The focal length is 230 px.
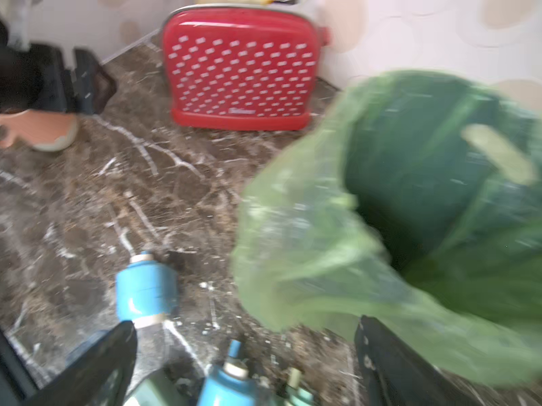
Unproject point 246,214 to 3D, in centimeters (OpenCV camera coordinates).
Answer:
(-2.1, 0.9, 19.0)

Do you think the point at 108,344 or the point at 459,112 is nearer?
the point at 108,344

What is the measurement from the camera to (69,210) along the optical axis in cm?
35.1

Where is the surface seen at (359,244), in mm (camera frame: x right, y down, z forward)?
(49, 22, 134)

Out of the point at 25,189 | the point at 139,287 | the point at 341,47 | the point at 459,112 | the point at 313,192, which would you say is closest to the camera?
the point at 313,192

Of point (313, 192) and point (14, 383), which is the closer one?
point (313, 192)

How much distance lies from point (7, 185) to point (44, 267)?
0.169 metres

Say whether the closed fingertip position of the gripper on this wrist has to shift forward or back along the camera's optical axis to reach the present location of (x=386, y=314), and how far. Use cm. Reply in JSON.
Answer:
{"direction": "forward", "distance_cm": 4.0}

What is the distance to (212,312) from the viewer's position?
0.328 m

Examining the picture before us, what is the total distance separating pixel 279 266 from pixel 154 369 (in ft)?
0.855

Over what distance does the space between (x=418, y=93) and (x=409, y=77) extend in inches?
0.62

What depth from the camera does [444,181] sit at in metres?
0.256

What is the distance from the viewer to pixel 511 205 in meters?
0.219

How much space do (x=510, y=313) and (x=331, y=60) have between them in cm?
54.6

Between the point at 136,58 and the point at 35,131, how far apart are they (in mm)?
283

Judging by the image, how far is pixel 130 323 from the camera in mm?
86

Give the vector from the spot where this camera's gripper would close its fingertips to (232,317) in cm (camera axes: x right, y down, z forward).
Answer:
(-4.8, 10.6, 23.4)

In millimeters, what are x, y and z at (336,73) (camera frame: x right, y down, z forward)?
(156, -293, 571)

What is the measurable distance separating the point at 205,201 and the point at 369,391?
1.135 ft

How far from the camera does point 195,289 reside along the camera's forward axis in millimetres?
336

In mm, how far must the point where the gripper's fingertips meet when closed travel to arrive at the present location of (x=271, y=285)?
78

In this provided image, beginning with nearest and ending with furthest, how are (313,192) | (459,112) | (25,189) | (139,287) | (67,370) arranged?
(67,370)
(313,192)
(459,112)
(139,287)
(25,189)

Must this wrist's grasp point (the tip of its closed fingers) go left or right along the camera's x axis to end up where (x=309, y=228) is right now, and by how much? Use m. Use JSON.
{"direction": "right", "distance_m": 0.034}

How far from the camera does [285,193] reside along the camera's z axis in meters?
0.165

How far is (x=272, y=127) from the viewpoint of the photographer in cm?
45.4

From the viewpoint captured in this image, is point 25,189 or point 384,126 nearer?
point 384,126

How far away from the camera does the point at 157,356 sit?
11.66 inches
